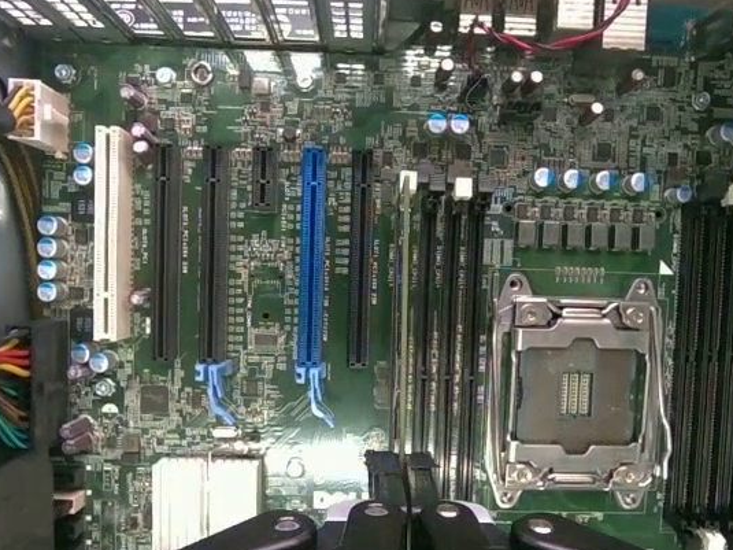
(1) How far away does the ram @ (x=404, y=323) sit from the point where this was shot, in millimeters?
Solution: About 231mm
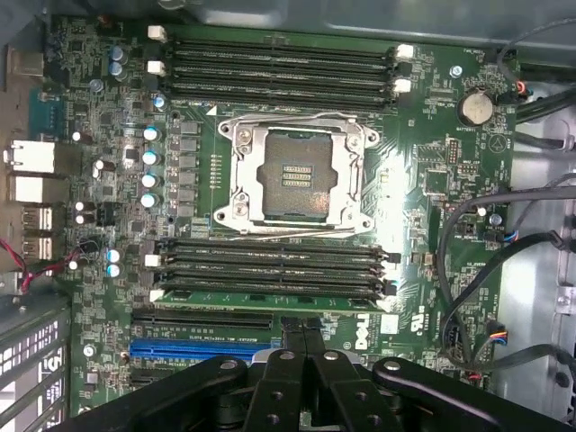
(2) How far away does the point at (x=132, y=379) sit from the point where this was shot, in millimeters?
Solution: About 228mm
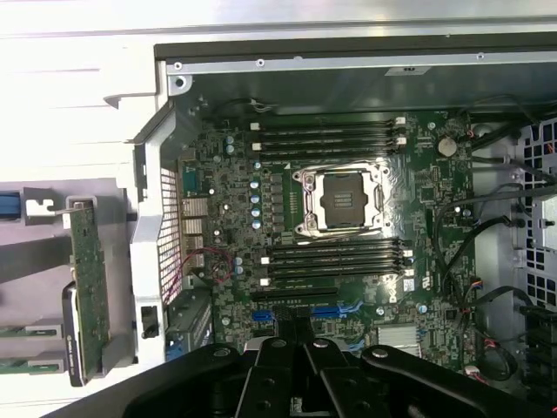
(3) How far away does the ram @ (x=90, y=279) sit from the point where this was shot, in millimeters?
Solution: About 317mm
